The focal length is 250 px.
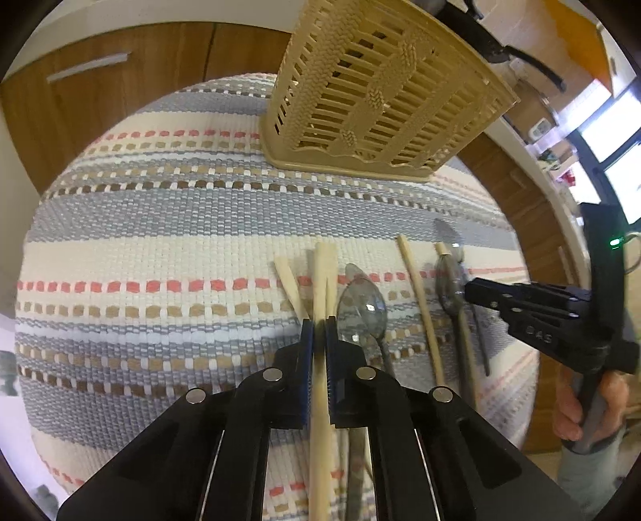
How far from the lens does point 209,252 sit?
5.21 inches

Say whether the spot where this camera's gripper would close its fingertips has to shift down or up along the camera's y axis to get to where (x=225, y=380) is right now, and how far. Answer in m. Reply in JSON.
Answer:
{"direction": "down", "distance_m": 0.025}

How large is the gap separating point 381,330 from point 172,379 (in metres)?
0.126

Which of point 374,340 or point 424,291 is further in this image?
point 424,291

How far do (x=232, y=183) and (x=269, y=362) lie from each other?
0.117 meters

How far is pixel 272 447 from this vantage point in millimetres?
106

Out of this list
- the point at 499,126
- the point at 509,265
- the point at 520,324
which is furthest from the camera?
the point at 499,126

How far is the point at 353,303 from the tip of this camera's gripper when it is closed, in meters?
0.029

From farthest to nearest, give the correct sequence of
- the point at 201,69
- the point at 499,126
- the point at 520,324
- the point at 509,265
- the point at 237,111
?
the point at 499,126, the point at 509,265, the point at 201,69, the point at 237,111, the point at 520,324

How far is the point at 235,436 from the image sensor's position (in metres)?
0.053

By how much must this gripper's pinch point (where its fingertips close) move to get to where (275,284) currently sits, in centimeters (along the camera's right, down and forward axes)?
(-2.5, -2.4, 1.1)

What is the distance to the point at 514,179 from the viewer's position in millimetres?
524

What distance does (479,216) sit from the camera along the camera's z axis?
279 millimetres

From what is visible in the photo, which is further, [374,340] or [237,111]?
[237,111]

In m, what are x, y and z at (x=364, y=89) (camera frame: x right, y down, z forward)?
(0.027, -0.106, 0.119)

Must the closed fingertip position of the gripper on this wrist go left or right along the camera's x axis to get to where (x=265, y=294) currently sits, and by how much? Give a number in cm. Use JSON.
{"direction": "left", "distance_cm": 3.1}

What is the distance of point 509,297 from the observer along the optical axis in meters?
0.153

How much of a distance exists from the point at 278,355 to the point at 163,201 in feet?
0.388

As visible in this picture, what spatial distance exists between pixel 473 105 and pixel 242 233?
0.198 m

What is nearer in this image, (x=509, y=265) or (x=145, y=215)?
(x=145, y=215)

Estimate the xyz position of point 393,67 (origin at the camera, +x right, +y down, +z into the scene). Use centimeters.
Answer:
(4.2, -11.3, 10.2)

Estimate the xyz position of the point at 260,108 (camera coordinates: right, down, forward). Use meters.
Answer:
(-0.056, -0.148, 0.193)

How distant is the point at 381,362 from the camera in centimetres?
14.8

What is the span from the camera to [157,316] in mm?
108

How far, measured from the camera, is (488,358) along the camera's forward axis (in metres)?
0.194

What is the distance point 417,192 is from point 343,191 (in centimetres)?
9.4

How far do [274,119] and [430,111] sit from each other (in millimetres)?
115
